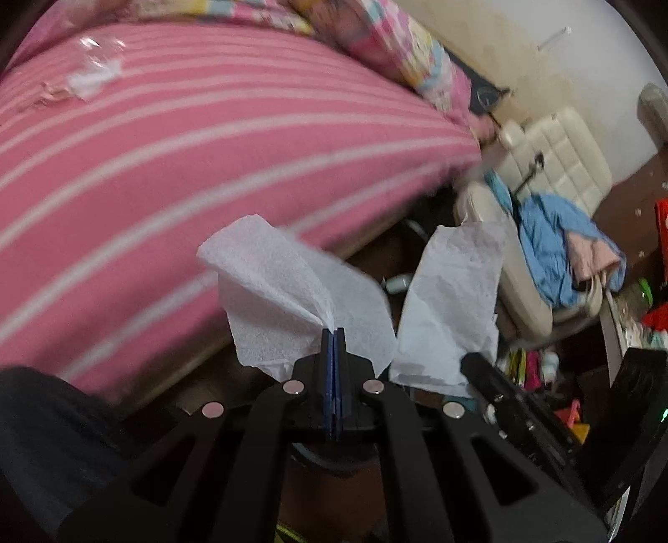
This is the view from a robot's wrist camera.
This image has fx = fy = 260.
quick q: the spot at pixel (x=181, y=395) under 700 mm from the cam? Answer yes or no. yes
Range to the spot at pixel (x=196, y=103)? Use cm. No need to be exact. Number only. 21
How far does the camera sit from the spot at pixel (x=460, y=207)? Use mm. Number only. 587
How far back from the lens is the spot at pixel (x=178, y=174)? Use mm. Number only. 182
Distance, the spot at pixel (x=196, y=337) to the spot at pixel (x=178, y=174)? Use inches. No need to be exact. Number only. 6
